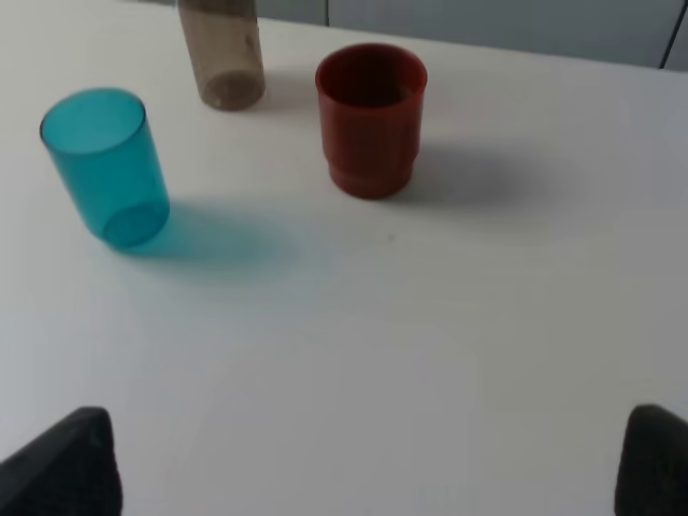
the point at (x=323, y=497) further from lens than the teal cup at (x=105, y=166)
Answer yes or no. No.
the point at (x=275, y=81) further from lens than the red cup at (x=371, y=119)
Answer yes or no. Yes.
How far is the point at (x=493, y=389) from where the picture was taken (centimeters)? 40.8 centimeters.
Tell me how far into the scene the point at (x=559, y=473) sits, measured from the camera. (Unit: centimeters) 37.3 centimeters.
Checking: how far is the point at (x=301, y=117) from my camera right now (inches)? 23.0 inches.
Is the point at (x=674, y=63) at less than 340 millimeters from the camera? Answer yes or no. No.
